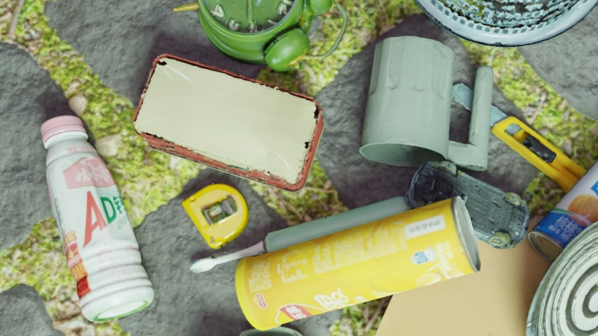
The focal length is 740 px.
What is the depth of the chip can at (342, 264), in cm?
66.2
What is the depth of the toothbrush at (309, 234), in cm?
71.7
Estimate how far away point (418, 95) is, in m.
0.659
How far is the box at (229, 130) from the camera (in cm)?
70.2
